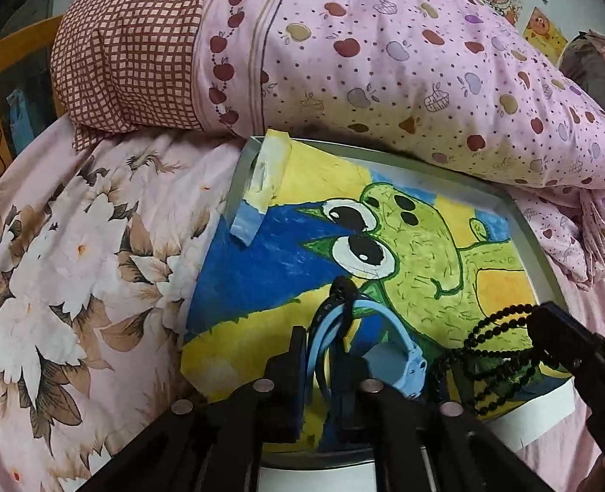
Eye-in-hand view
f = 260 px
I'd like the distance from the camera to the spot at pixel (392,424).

5.3 cm

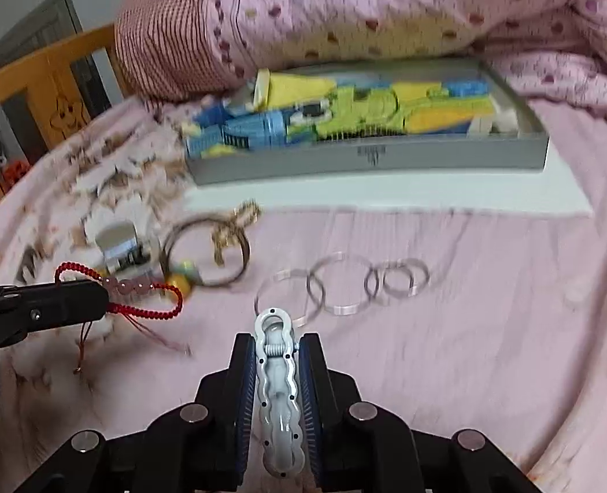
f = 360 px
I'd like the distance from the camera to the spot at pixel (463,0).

31.7 cm

